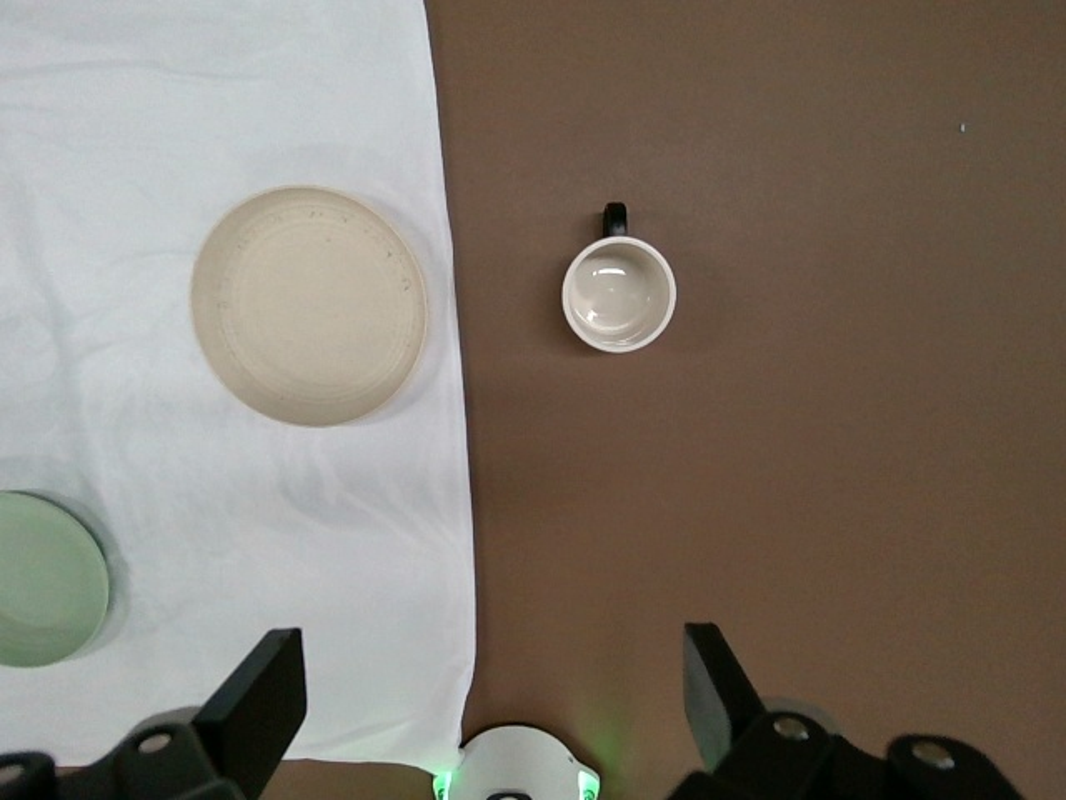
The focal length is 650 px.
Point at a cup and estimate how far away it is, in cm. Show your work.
Pixel: (620, 290)
Edges: (589, 344), (649, 244)
Size in the image = √((649 - 589)² + (344 - 244)²) = 117 px
Physical size ≈ 11.0 cm
Depth = focal length × physical size / size in the image = 650 × 11.0 / 117 = 61.1 cm
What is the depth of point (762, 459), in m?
0.64
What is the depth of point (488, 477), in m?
0.66
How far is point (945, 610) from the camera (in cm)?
66.9
